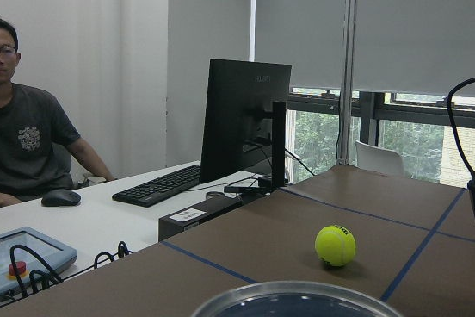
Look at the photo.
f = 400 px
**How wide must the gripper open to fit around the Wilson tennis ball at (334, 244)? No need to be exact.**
7 cm

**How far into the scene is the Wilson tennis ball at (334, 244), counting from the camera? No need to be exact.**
66 cm

